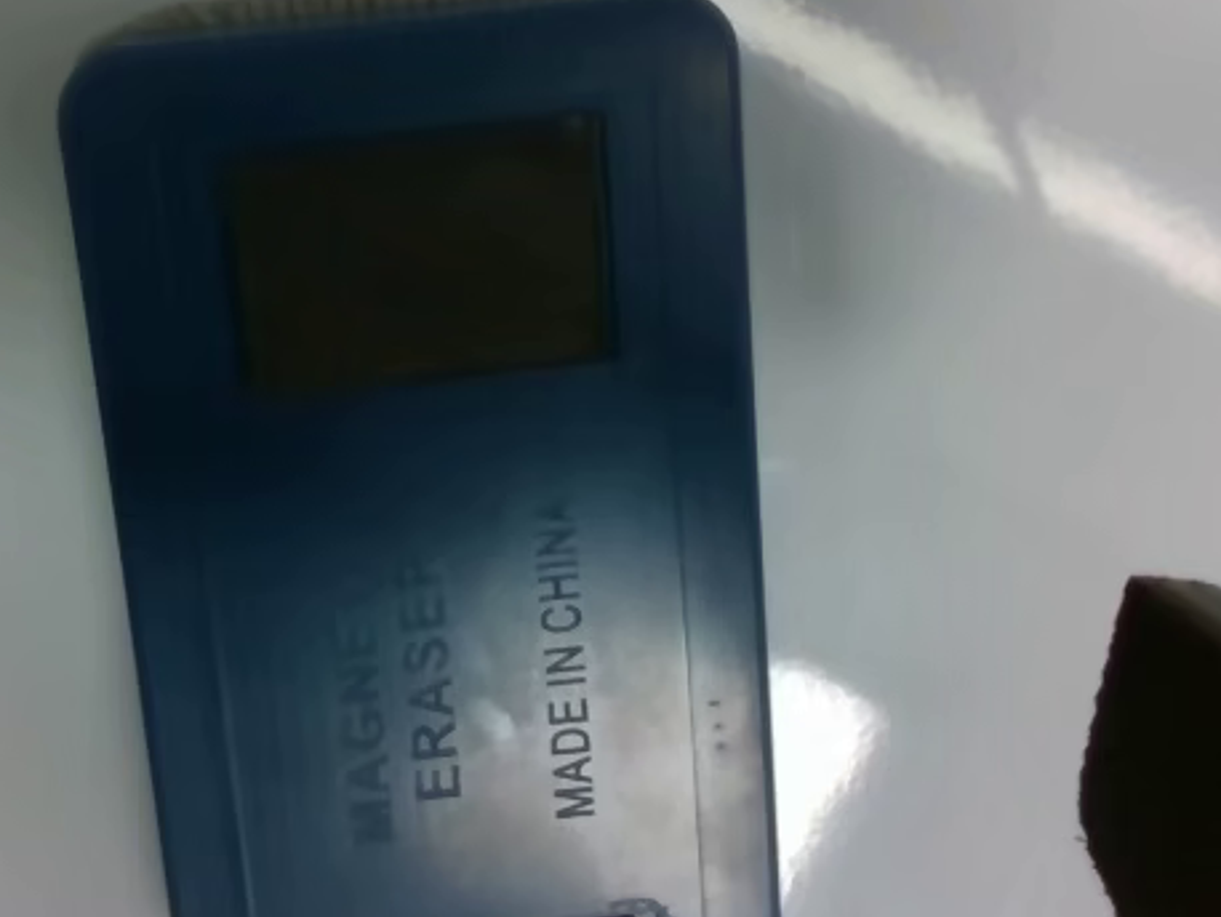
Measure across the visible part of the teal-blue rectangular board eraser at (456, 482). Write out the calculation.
Physical span ≈ 5.2 cm
Edges: (112, 500), (756, 468)
Apparent span = √((756 - 112)² + (500 - 468)²) = 645 px
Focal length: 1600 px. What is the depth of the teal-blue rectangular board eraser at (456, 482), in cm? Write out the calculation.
Depth = focal length × physical span / apparent span = 1600 × 5.2 / 645 = 12.9 cm
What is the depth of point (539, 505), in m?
0.129
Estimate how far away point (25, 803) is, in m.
0.160
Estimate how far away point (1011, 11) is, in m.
0.147
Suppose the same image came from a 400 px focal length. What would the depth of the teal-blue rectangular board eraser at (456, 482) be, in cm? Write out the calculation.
Depth = focal length × physical span / apparent span = 400 × 5.2 / 645 = 3.2 cm
